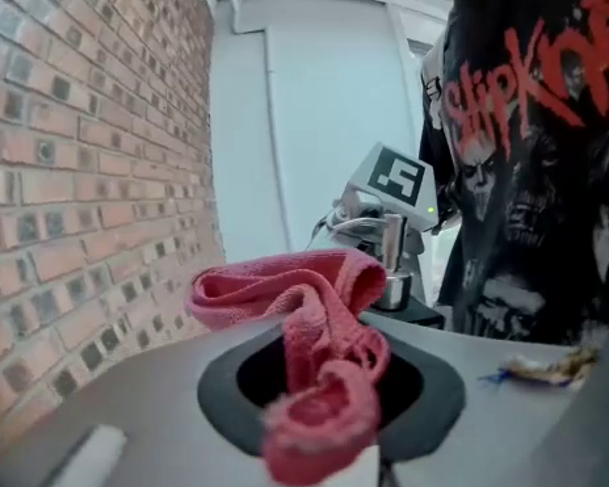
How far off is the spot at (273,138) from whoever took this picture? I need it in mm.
Around 1067 millimetres
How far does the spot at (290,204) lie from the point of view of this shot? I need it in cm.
Around 116.2 centimetres
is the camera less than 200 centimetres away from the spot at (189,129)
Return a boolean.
True
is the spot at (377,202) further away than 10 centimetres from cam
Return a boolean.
True
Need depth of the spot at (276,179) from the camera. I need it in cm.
Around 113.0 centimetres
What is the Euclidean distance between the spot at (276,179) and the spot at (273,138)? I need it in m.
Around 0.242 metres
